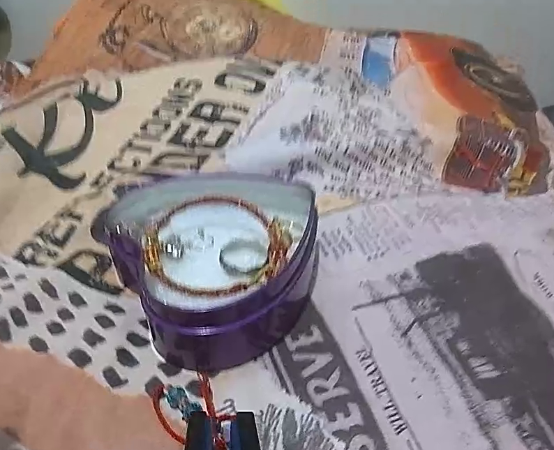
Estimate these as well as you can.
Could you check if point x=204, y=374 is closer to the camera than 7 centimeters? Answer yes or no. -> no
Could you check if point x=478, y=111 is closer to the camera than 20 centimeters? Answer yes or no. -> no
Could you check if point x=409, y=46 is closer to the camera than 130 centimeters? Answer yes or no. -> yes
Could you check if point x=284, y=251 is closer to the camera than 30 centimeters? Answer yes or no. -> yes
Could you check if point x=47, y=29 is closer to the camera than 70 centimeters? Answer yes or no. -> no
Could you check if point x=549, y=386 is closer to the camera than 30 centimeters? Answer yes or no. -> yes
